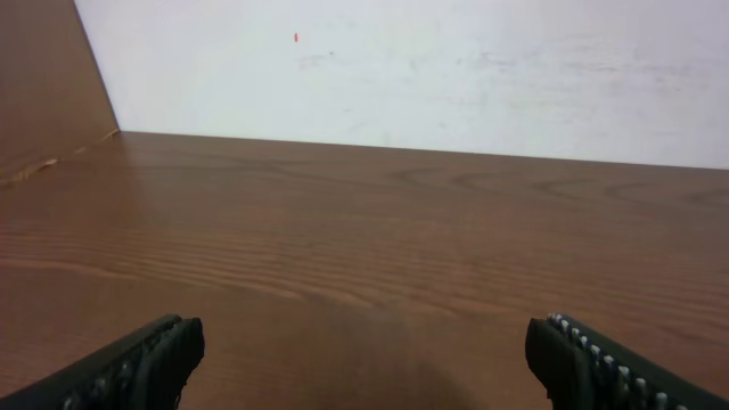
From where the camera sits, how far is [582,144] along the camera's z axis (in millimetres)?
573

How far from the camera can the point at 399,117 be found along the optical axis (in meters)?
0.591

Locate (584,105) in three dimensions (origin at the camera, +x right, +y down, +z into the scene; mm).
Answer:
(322, -148, 544)

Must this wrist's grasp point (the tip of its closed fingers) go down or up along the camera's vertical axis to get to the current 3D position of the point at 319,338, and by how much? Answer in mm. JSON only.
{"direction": "down", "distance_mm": 73}

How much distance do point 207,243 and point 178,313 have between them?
99 millimetres

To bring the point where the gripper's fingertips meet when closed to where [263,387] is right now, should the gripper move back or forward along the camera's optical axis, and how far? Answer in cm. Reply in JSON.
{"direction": "forward", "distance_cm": 16.4}

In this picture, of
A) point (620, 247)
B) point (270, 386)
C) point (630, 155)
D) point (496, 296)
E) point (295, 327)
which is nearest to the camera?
point (270, 386)

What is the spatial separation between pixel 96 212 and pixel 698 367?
24.14 inches

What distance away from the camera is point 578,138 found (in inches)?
22.41

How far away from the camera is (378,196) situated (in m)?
0.484

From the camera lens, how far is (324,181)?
1.693 ft

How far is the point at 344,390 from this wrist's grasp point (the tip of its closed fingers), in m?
0.190

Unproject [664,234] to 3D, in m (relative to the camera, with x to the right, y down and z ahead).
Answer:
(0.342, 0.033, 0.422)

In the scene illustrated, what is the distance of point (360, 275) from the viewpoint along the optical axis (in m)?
0.358

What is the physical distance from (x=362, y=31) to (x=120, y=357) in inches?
21.43

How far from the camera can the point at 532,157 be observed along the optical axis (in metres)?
0.595

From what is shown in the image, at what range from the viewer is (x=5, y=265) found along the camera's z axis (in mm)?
362

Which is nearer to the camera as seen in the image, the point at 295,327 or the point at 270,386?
the point at 270,386

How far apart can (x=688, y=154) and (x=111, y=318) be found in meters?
0.769

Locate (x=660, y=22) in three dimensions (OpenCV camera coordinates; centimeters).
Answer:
(38.3, -24.0, 47.9)

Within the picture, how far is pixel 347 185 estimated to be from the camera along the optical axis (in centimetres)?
51.0

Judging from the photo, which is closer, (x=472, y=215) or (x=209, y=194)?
(x=472, y=215)

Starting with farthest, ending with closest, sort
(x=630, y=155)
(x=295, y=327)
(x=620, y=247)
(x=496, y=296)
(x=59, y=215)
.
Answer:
1. (x=630, y=155)
2. (x=59, y=215)
3. (x=620, y=247)
4. (x=496, y=296)
5. (x=295, y=327)

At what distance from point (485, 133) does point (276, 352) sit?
457mm

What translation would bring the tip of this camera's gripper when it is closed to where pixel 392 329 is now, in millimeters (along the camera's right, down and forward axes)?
(21, 68, 208)

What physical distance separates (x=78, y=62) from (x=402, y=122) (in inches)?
20.46
